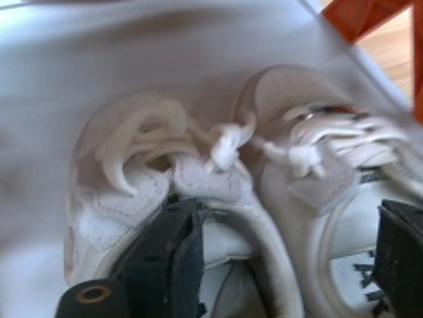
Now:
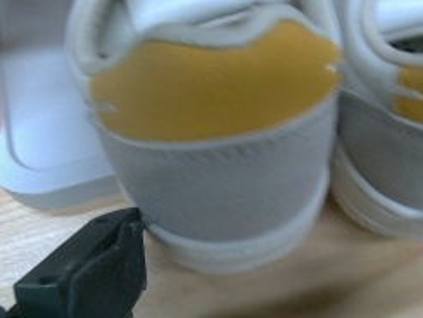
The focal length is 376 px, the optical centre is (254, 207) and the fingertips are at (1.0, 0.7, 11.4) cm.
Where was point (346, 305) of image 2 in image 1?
out of view
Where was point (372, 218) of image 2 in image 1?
out of view
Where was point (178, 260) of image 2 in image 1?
out of view
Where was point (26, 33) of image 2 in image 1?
[16, 231]
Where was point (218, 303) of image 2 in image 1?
out of view
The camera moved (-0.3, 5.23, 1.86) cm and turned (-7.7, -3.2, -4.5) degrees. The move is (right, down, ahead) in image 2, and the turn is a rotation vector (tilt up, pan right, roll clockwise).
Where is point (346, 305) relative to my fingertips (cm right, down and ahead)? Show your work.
Same point in image 1: out of view, so can't triangulate
Estimated depth: about 12.7 cm
Right of the camera = (x - centre x) * depth / focal length = (346 - 254) * 12.7 / 376 = 3.1 cm
Down from the camera = (y - centre y) * depth / focal length = (305 - 207) * 12.7 / 376 = 3.3 cm
Offset = (right, down, depth) - fingertips = (3.1, 3.3, 12.7) - (1.0, 0.7, 11.4) = (2.1, 2.6, 1.3) cm
Is that point where the fingertips would close? no
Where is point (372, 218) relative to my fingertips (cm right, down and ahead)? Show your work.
Same point in image 1: out of view, so can't triangulate
Estimated depth: about 12.1 cm
Right of the camera = (x - centre x) * depth / focal length = (372 - 254) * 12.1 / 376 = 3.8 cm
Down from the camera = (y - centre y) * depth / focal length = (218 - 207) * 12.1 / 376 = 0.4 cm
Offset = (right, down, depth) - fingertips = (3.8, 0.4, 12.1) - (1.0, 0.7, 11.4) = (2.8, -0.3, 0.7) cm
Is that point where the fingertips would close? maybe
